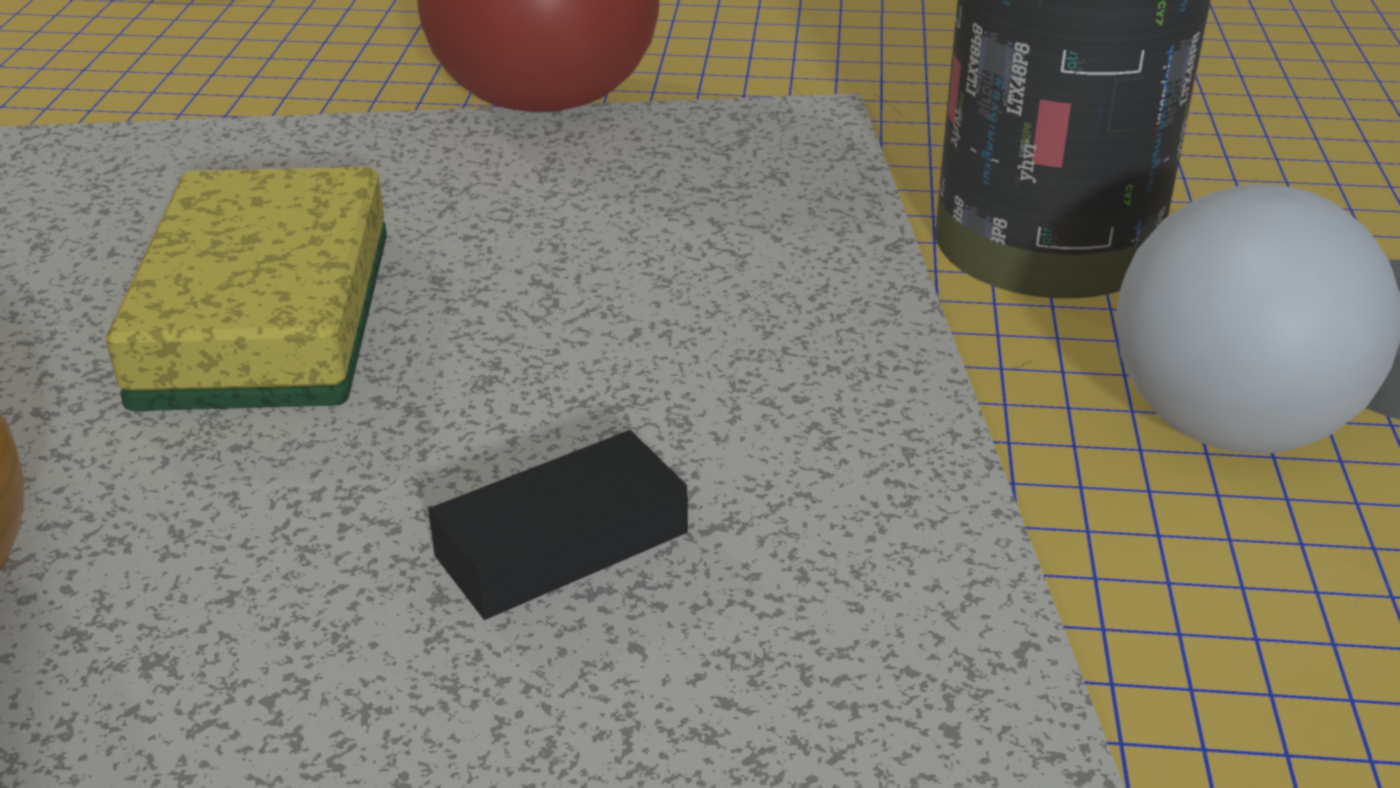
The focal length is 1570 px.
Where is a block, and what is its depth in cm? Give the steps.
Position in the image: (558, 522)
Endpoints: (445, 568), (673, 471)
Apparent span = sqrt((673 - 445)**2 + (568 - 471)**2) = 248 px
Physical span ~ 5.7 cm
Distance from the camera = focal length * physical span / apparent span = 1570 * 5.7 / 248 = 36.1 cm
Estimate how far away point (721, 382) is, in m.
0.423
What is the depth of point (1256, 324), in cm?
35.9
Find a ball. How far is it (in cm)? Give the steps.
Position in the image: (1259, 318)
Endpoints: (1258, 184), (1258, 453)
Apparent span = 453 - 184 = 269 px
Physical span ~ 6.5 cm
Distance from the camera = focal length * physical span / apparent span = 1570 * 6.5 / 269 = 37.9 cm
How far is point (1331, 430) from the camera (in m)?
0.378
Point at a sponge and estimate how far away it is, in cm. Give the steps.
Position in the image: (252, 291)
Endpoints: (127, 291), (374, 286)
Apparent span = sqrt((374 - 127)**2 + (291 - 286)**2) = 247 px
Physical span ~ 6.6 cm
Distance from the camera = focal length * physical span / apparent span = 1570 * 6.6 / 247 = 42.0 cm
